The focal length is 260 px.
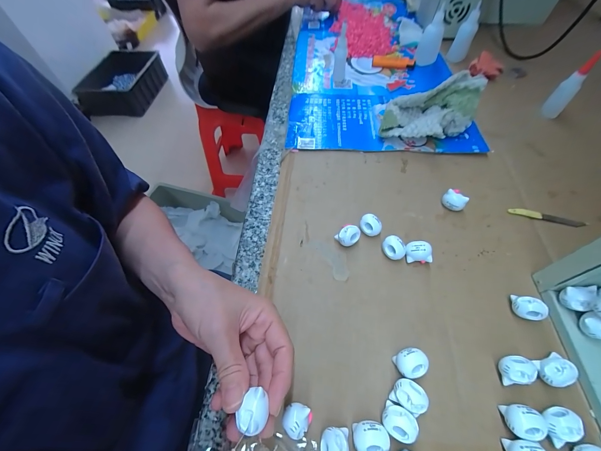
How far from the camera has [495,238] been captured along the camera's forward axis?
0.996 ft

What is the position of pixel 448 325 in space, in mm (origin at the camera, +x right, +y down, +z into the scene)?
(142, 96, 249)

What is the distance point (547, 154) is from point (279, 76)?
46.4 centimetres

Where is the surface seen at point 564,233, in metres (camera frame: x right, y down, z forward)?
(0.304, 0.009, 0.299)

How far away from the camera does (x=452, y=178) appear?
34.6 centimetres

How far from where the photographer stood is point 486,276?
0.277 metres

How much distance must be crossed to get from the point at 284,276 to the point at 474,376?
19.2 cm

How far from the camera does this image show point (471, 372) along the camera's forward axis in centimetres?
22.7

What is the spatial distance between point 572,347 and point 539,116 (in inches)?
14.62

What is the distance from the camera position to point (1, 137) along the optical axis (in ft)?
0.516

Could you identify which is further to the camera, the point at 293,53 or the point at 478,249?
the point at 293,53

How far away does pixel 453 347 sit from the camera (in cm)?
23.8

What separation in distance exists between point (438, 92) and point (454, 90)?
0.076ft

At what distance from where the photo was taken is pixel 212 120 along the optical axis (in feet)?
2.927

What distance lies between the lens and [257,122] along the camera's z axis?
86.4 cm

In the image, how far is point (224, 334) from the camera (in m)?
0.190

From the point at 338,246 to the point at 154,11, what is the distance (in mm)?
2757

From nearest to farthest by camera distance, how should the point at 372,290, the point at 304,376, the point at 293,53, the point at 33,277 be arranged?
the point at 33,277
the point at 304,376
the point at 372,290
the point at 293,53

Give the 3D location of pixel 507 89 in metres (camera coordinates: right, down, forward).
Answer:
(0.369, -0.242, 0.462)

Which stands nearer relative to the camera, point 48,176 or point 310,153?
point 48,176

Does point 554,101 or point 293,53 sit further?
point 293,53

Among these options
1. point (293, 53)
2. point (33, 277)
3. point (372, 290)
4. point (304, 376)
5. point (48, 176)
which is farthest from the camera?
point (293, 53)

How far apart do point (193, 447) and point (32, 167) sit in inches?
9.41
